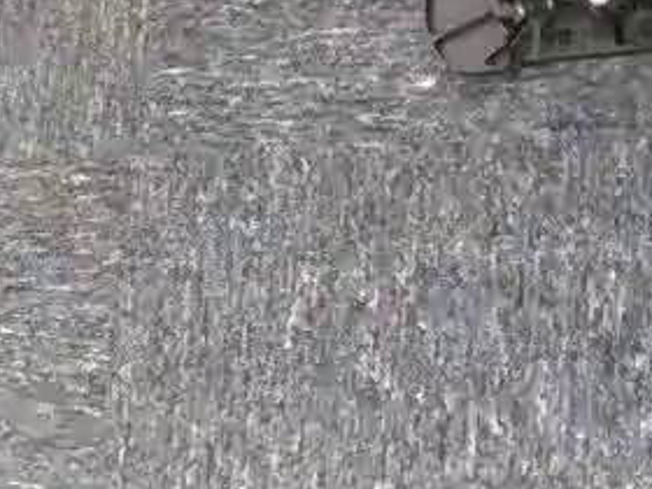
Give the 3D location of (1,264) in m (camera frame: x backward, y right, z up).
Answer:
(-0.832, -0.278, -0.016)

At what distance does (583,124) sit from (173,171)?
293 mm

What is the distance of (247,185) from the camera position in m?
0.741

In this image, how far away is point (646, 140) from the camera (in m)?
0.634

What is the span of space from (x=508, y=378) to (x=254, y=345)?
17.6 centimetres

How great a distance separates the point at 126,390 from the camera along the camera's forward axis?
2.484 feet

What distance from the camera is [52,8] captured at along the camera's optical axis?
85.2 centimetres

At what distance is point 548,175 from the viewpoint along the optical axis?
0.653 metres

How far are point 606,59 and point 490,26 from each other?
73mm

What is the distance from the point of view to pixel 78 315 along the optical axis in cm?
78.9

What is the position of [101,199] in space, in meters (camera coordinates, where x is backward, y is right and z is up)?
(-0.797, -0.181, 0.037)

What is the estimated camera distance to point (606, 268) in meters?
0.631

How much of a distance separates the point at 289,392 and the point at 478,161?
196 mm

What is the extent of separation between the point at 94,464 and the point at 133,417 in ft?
0.171

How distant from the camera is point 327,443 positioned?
0.684 m

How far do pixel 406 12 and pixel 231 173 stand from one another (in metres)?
0.164

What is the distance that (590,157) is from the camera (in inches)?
25.40

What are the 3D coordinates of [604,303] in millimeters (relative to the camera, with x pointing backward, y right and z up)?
(-627, 156, -36)
